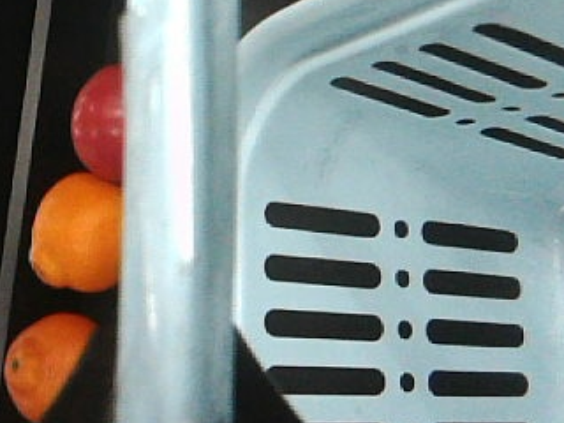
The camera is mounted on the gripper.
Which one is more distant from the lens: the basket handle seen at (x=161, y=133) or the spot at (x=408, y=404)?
That would be the spot at (x=408, y=404).
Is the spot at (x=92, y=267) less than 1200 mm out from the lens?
yes
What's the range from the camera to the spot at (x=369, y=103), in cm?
Maybe 26.8 cm.
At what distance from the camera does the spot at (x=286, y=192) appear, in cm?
26.9 cm.
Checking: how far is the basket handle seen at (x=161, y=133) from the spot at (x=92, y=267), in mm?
588 mm
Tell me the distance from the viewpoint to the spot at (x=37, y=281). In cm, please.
It's 72.3 cm away.
